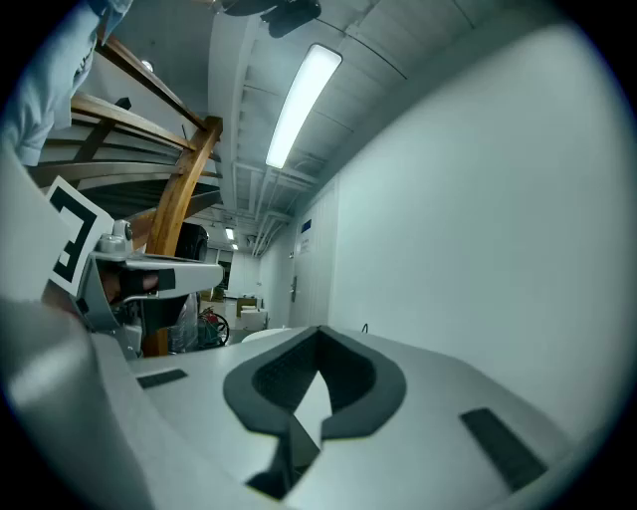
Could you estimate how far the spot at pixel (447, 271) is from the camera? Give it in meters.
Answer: Roughly 0.477 m.
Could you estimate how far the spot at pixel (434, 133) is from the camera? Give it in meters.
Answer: Roughly 0.520 m.
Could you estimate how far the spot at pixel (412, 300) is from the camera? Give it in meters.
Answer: Roughly 0.592 m.
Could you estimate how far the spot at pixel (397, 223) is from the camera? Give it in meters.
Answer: Roughly 0.723 m.
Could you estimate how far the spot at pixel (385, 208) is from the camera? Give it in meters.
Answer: Roughly 0.806 m.
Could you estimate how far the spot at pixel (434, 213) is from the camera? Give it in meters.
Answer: Roughly 0.546 m.
